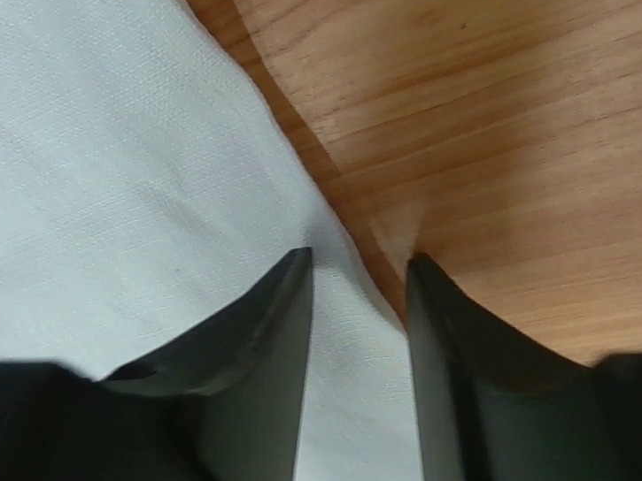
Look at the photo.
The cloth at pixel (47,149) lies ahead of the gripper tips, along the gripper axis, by 3 cm.
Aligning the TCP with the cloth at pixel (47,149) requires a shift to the left.
